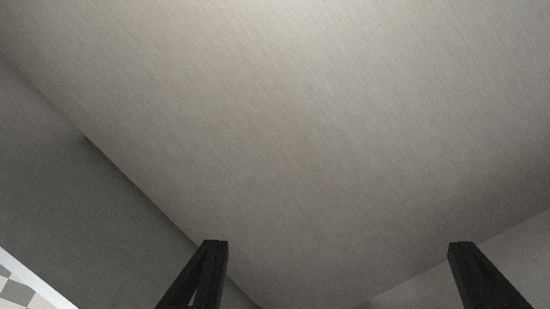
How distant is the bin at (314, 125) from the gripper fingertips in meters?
0.104 meters in a straight line.
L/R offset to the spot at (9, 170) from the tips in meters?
Estimate: 0.107 meters to the left.
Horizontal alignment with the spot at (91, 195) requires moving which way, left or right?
Left, that's it.
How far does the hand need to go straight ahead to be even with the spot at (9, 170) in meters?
The spot at (9, 170) is 0.050 meters ahead.
